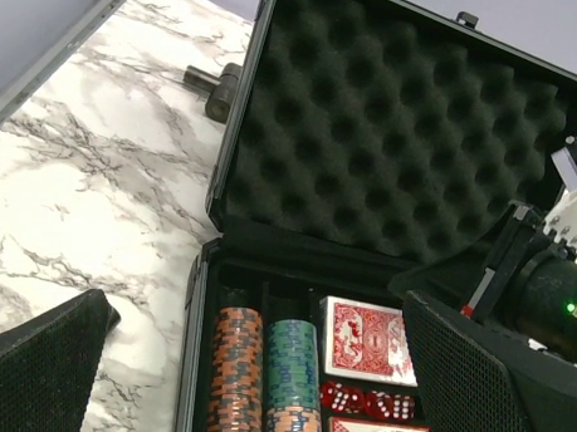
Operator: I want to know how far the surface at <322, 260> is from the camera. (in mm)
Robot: 416 millimeters
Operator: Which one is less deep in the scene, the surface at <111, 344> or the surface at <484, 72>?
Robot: the surface at <111, 344>
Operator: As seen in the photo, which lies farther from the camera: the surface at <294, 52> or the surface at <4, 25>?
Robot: the surface at <4, 25>
